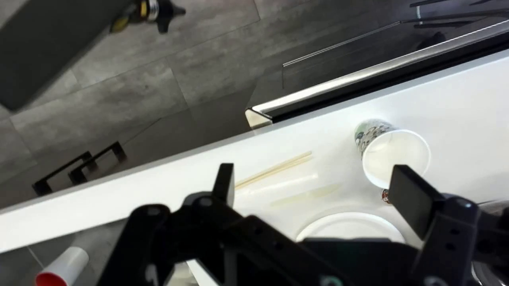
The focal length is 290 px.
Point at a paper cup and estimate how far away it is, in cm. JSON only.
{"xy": [373, 139], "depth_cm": 38.9}
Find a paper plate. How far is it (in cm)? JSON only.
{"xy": [349, 217], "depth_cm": 53.4}
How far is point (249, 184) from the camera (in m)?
0.55
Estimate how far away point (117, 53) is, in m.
1.31
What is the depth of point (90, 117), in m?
1.43
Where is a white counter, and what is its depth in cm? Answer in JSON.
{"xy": [318, 137], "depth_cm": 50.8}
